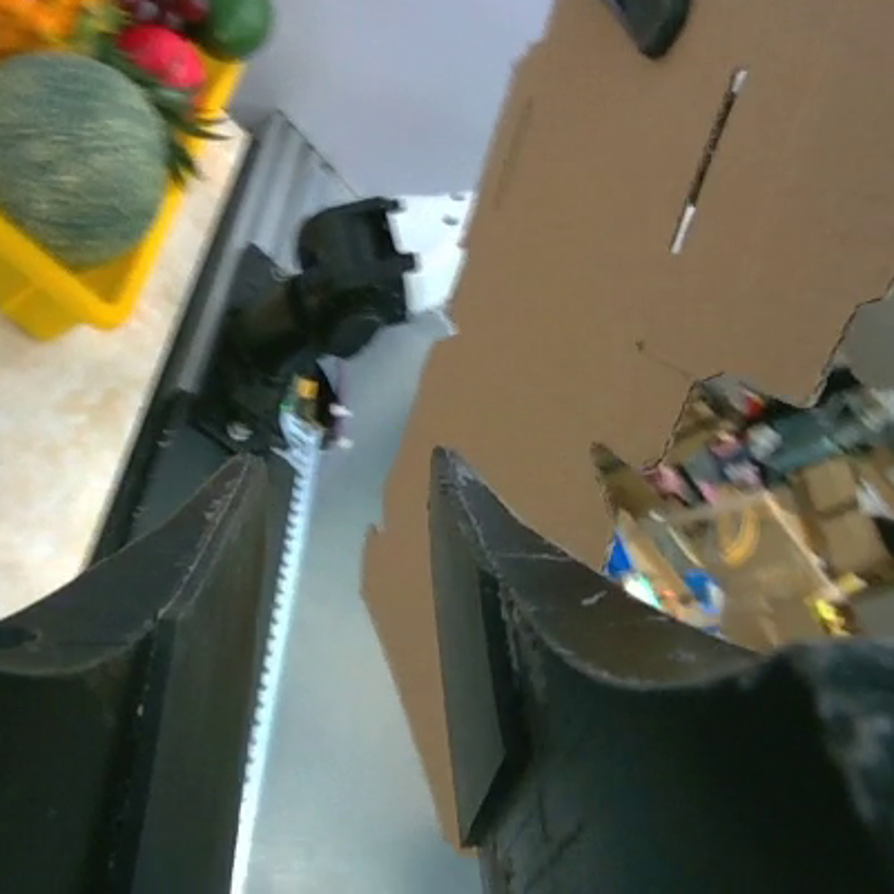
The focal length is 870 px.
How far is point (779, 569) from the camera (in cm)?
286.3
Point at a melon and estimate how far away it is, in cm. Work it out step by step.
Location: (63, 134)
Edges: (10, 217), (126, 76)
Apparent size = sqrt((126 - 10)**2 + (217 - 76)**2) = 183 px
Physical size ~ 9.8 cm
Depth = focal length * physical size / apparent size = 870 * 9.8 / 183 = 46.6 cm
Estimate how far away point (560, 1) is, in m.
0.291
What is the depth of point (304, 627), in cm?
57.4
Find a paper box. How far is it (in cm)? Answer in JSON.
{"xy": [801, 114], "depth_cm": 15.5}
